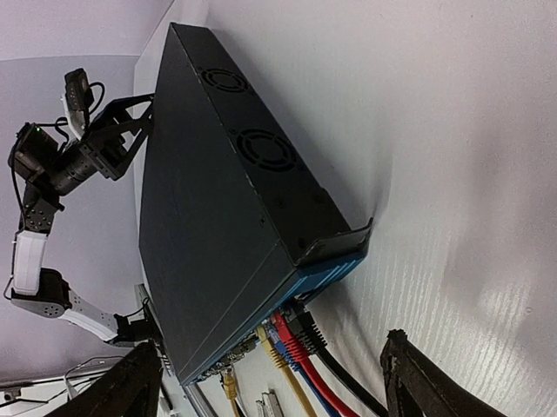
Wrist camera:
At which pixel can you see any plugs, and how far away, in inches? [291, 334], 6 inches
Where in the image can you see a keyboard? I can't see the keyboard here.
